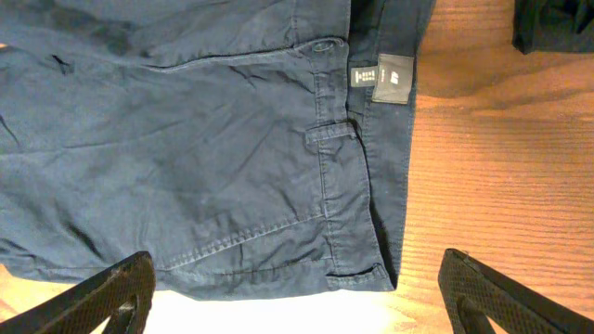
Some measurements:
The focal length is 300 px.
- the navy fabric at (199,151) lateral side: left
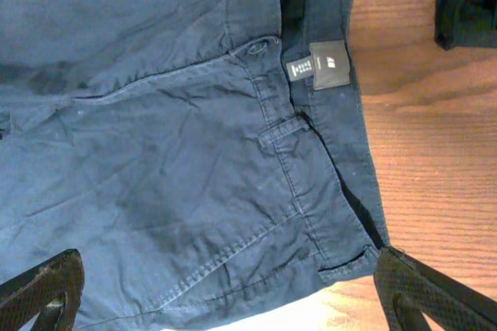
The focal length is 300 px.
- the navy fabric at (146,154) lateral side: left
